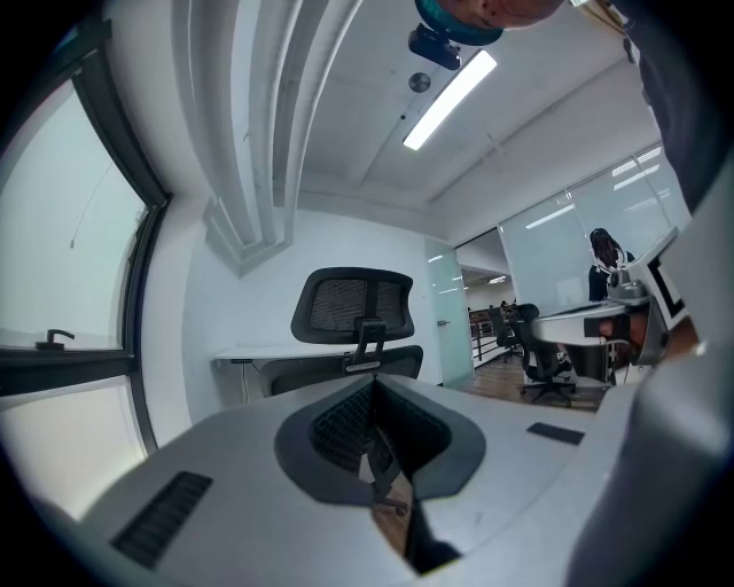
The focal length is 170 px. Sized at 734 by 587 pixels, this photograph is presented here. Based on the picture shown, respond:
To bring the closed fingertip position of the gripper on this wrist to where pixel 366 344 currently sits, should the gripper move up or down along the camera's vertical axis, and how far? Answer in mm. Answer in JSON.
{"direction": "down", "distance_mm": 67}

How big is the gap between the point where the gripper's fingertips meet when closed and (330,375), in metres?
0.35

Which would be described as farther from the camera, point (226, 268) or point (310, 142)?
point (310, 142)

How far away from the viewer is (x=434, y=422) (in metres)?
0.06

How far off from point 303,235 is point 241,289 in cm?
94.1

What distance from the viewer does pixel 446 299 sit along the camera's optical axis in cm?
278.3

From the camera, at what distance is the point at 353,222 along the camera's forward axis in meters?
2.35

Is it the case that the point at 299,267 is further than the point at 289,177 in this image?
Yes

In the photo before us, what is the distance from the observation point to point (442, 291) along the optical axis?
9.122 ft

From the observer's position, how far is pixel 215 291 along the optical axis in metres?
1.05

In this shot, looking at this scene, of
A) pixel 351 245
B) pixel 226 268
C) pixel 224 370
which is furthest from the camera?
pixel 351 245

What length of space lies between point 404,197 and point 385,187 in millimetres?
397

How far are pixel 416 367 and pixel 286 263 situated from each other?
1.75m

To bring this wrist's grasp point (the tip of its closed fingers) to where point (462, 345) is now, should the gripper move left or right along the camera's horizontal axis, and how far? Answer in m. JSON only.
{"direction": "right", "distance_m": 1.570}

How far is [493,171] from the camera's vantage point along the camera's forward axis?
217.2cm

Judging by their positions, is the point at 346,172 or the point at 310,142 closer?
the point at 310,142

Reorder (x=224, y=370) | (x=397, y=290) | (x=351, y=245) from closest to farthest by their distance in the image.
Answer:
(x=397, y=290), (x=224, y=370), (x=351, y=245)

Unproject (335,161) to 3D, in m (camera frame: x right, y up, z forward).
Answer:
(-0.496, 1.864, 2.102)

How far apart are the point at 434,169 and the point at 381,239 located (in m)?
1.51

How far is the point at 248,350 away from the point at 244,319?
1.363ft

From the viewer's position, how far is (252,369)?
110.2 centimetres

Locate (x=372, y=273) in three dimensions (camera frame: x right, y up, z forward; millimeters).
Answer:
(4, 42, 398)

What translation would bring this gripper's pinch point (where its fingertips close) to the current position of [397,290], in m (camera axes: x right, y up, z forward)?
(0.068, 0.056, 0.369)

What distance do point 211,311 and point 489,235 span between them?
3.90 metres

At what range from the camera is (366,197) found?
2601 mm

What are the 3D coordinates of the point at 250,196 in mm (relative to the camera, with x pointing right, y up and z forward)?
(-919, 732, 1078)

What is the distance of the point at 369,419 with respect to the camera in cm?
9.3
